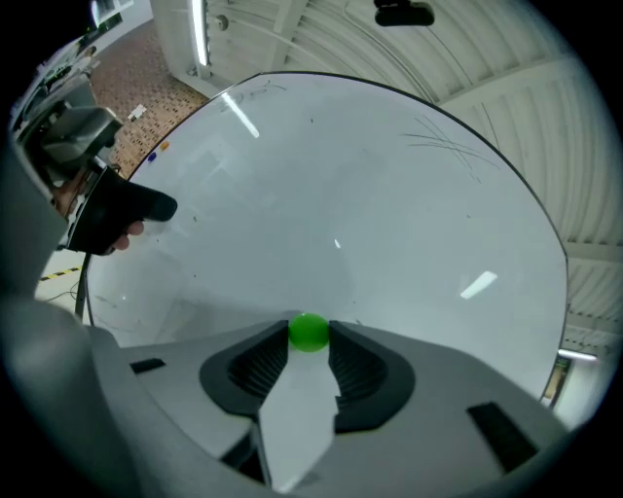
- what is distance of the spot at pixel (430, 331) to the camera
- 9.5 centimeters
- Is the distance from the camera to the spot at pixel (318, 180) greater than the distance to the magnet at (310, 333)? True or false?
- True
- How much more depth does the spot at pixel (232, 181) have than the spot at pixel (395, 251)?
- 3.6 centimeters
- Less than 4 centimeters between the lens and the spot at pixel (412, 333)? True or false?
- False
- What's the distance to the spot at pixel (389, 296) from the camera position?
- 10.7 centimeters
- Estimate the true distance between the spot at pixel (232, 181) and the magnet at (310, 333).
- 17.6 centimeters
